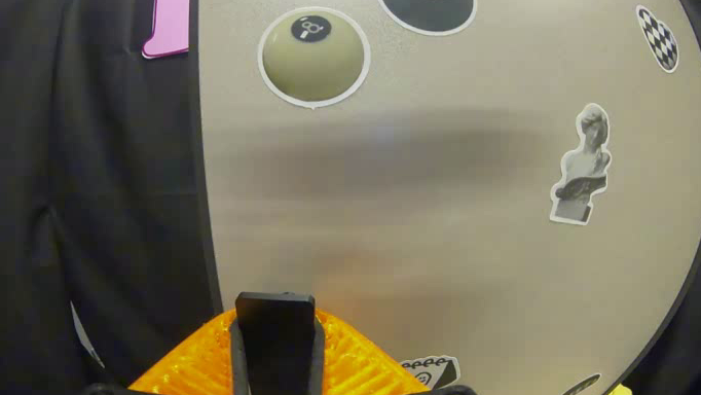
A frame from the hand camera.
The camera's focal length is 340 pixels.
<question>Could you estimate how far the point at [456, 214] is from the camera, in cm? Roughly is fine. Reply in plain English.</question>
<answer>Looks like 15 cm.</answer>
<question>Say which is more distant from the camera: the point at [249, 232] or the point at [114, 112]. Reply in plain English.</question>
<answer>The more distant is the point at [114, 112].</answer>
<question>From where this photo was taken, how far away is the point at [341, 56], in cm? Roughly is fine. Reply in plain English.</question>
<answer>13 cm.</answer>
